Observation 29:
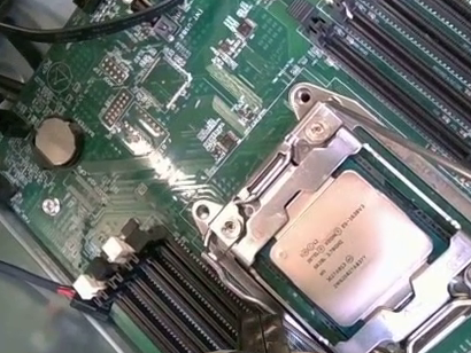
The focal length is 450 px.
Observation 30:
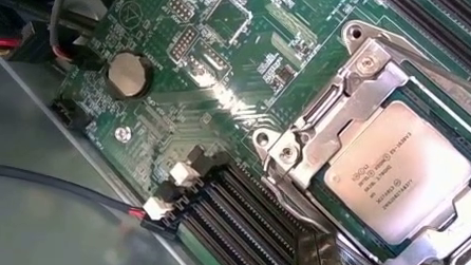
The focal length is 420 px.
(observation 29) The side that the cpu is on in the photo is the right.
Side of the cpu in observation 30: right.
